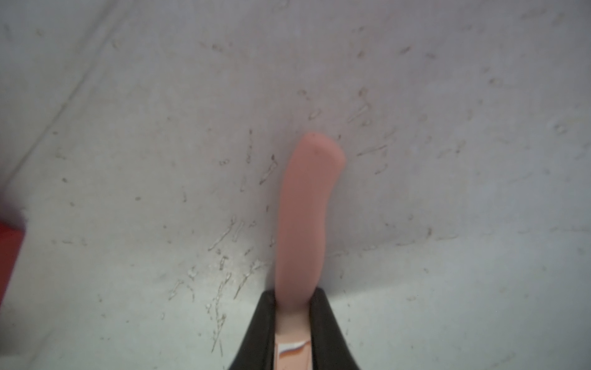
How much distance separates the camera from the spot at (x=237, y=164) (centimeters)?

Its depth is about 7.9 centimeters.

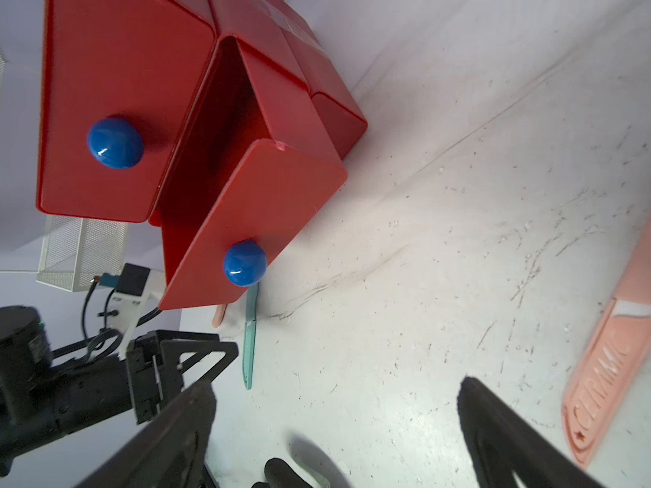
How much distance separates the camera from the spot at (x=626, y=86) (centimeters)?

Its depth is about 14.3 centimeters.

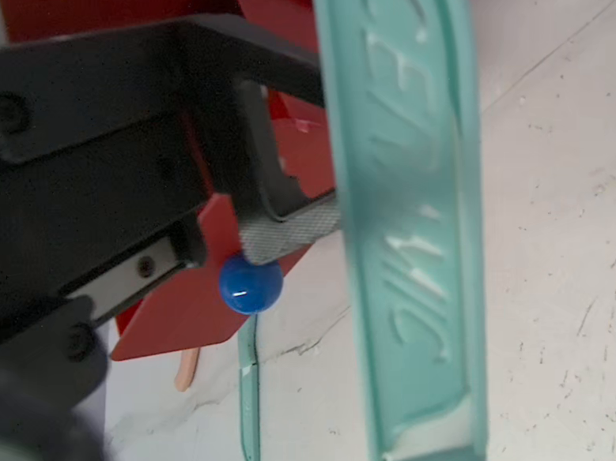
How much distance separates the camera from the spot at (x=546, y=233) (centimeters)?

Its depth is about 26.5 centimeters.

